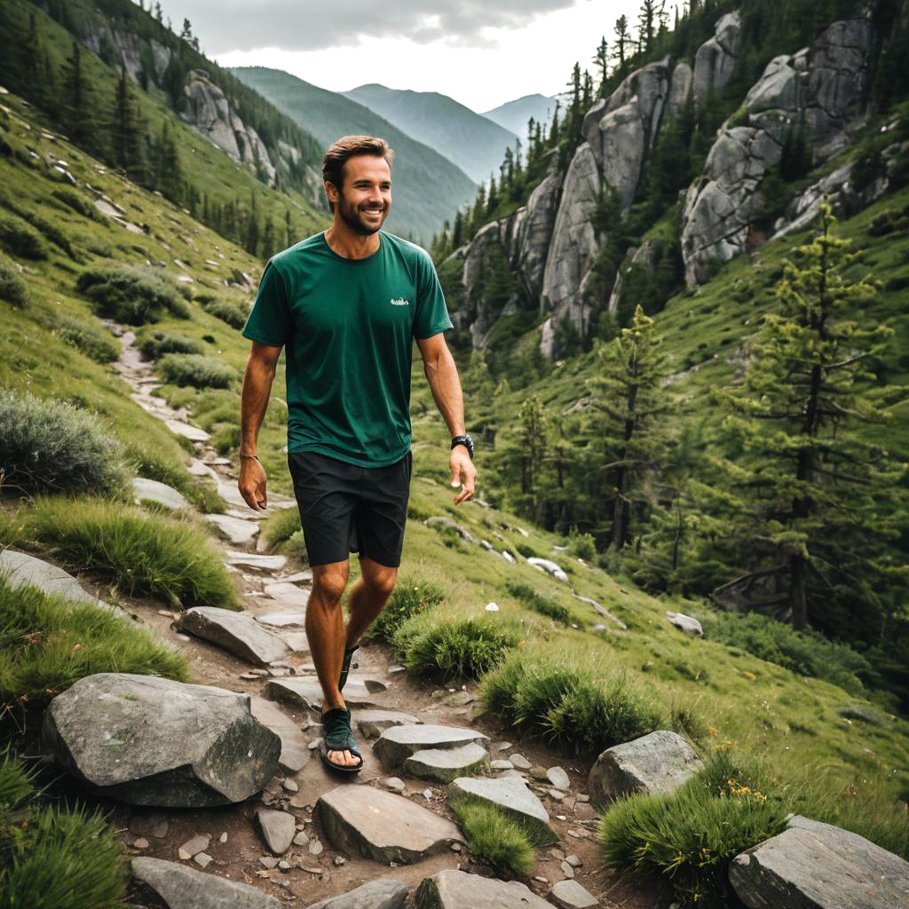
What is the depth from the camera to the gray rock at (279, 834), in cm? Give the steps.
Edges: (276, 810), (276, 855)
Real size across the view ≈ 24.7 cm
Size in the image = 855 - 810 = 45 px
Focal length ≈ 570 px
Distance = focal length × real size / size in the image = 570 × 24.7 / 45 = 312.9 cm
